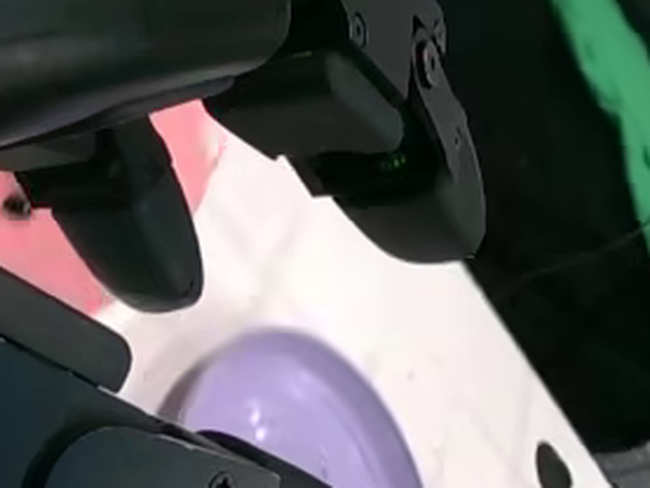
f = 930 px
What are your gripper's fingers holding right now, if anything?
Nothing that can be seen
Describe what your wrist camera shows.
Black robotic fingers reach over a white surface with a round purple dish on it, with a pink area to the left and a dark area with a strip of green to the right.
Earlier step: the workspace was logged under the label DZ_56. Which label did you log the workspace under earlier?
The workspace was logged under the label DZ_56.
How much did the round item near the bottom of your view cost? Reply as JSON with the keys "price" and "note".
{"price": null, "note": "I can't tell the price from the photo."}
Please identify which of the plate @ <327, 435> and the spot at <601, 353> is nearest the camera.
The plate @ <327, 435>
